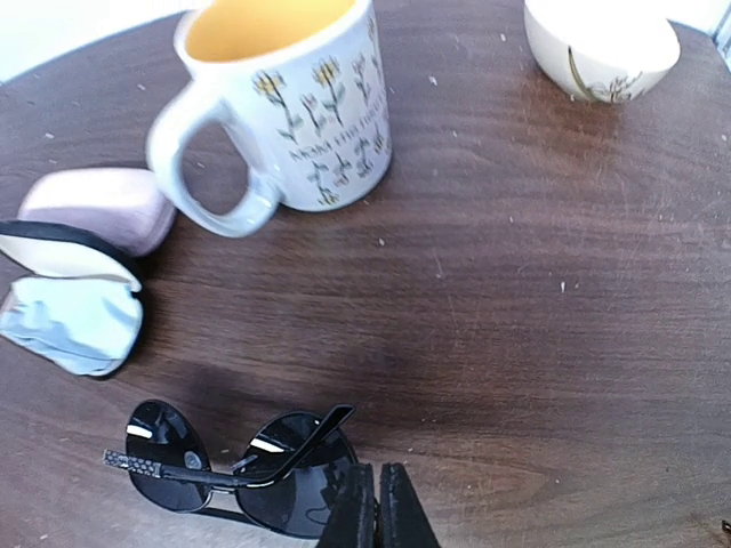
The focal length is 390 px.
Prompt: Please compute the straight-line distance between the spot at pixel <649, 476> and the spot at pixel <410, 387>. Use cm. Number only.
Response: 15.0

Prompt: distance camera the spot at pixel <105, 220>
Use cm. Number only.
Response: 21.0

Prompt: From the camera, how far is the spot at pixel <215, 295> (cm)? Number only.
Response: 22.2

Prompt: depth from camera for the spot at pixel <93, 243>
Use cm. Number only.
Response: 17.0

Prompt: please estimate depth for the spot at pixel <133, 297>
Use cm. Number only.
Response: 21.4

Prompt: Length of the straight line joining the spot at pixel <282, 26> and the spot at pixel <215, 295> (cm)? Number only.
Response: 15.9

